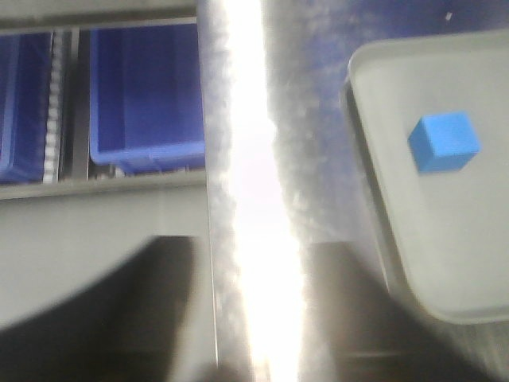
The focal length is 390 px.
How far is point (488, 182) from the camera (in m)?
0.31
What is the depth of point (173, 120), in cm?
97.1
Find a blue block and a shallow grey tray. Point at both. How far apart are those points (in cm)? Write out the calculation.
Blue block: at (444, 142), depth ≈ 28.7 cm
Shallow grey tray: at (448, 216), depth ≈ 30.1 cm
Gap across the image ≈ 5.6 cm
Depth gap = 30.1 - 28.7 = 1.4 cm
Total distance = √(gap across the image² + depth gap²) = √(5.6² + 1.4²) = 5.8 cm
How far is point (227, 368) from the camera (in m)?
0.27
